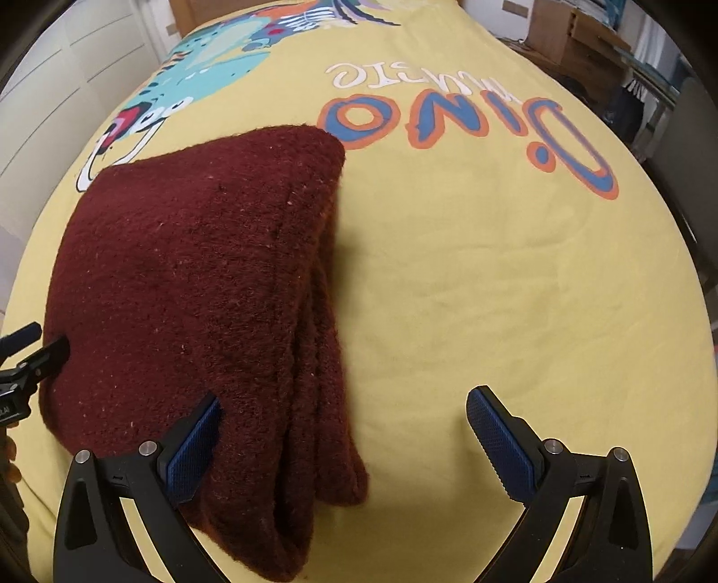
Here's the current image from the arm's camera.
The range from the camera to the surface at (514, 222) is 0.172 metres.
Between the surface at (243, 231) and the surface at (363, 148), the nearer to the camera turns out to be the surface at (243, 231).
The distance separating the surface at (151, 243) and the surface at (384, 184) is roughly 0.160 metres.
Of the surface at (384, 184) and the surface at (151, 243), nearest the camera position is the surface at (151, 243).
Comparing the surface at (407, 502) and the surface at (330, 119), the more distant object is the surface at (330, 119).
